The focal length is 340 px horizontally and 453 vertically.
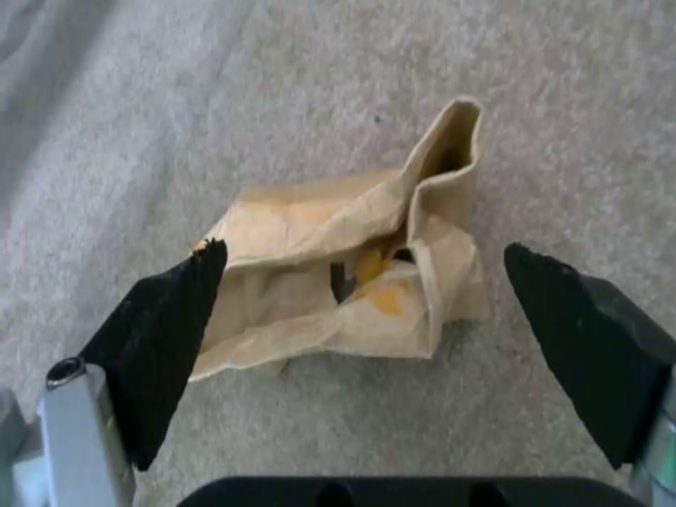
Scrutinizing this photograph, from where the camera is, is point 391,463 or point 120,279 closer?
point 391,463

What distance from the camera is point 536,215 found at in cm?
18.2

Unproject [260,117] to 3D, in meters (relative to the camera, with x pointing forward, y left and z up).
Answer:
(0.266, 0.060, 0.079)

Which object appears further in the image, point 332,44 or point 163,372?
point 332,44

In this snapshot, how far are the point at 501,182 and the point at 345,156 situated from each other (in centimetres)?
9.8

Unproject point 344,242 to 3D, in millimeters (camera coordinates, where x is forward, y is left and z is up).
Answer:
(159, -3, 4)

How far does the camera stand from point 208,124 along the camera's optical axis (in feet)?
0.932

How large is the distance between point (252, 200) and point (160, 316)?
0.369 feet

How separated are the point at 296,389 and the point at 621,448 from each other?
16.1 centimetres

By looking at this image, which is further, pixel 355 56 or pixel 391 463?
pixel 355 56

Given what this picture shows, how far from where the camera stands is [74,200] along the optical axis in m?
0.325

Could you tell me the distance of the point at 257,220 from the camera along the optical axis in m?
0.182

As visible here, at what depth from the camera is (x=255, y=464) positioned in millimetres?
209

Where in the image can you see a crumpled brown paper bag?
(338, 282)

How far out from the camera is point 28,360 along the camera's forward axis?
0.296m

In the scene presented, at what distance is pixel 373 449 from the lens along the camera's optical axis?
0.606 feet

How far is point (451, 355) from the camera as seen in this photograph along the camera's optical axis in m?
0.181

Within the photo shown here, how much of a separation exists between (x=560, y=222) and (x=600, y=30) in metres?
0.089
